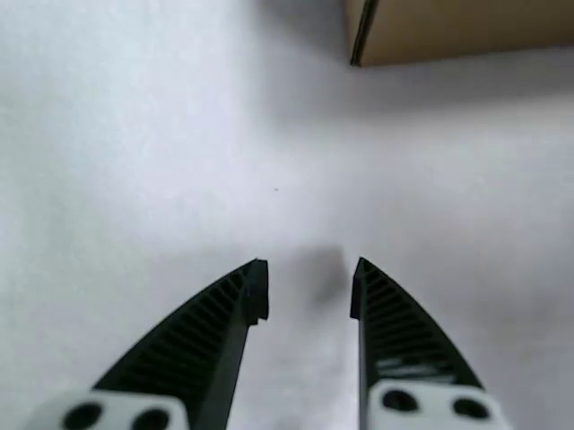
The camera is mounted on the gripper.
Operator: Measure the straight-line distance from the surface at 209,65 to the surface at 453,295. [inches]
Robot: 4 inches
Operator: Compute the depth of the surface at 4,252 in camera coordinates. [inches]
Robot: 5 inches
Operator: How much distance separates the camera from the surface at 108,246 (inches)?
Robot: 5 inches
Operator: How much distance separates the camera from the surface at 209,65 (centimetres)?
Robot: 14 centimetres
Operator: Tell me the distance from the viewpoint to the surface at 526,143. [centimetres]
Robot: 13 centimetres
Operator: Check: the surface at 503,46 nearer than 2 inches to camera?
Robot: no
